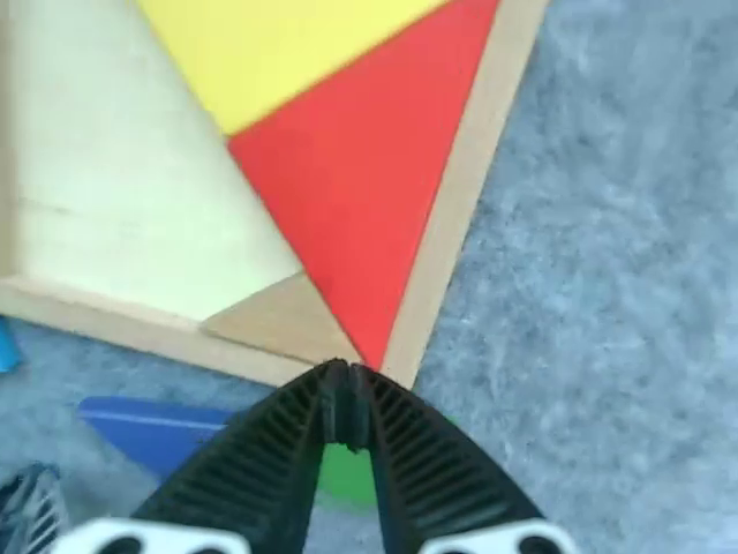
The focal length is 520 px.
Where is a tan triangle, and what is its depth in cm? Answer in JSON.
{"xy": [285, 320], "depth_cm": 13.6}
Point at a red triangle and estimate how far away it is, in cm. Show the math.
Pixel: (344, 164)
Endpoints: (254, 124), (437, 184)
Apparent size = √((437 - 254)² + (184 - 124)²) = 193 px
Actual size ≈ 4.3 cm
Depth = focal length × actual size / apparent size = 520 × 4.3 / 193 = 11.6 cm
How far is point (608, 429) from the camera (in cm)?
15.2
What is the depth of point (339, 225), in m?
0.12
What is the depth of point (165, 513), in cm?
7.8
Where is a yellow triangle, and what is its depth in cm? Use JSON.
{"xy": [247, 54], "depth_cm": 11.1}
